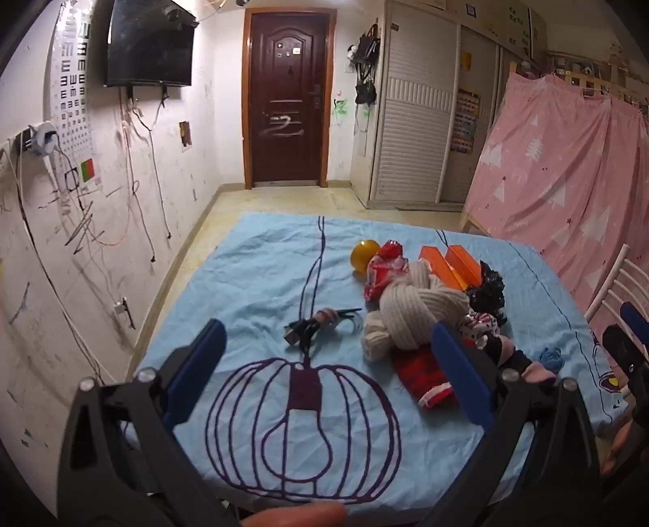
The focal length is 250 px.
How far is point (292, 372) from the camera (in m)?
0.185
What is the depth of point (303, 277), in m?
0.287
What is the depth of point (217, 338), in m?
0.096
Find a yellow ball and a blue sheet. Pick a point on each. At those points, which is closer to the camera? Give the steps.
Yellow ball: at (366, 249), depth ≈ 28.3 cm
Blue sheet: at (350, 438), depth ≈ 14.1 cm
Comparison: 14.1 < 28.3
Closer to the camera: blue sheet
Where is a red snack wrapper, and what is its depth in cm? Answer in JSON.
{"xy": [388, 264], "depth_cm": 23.6}
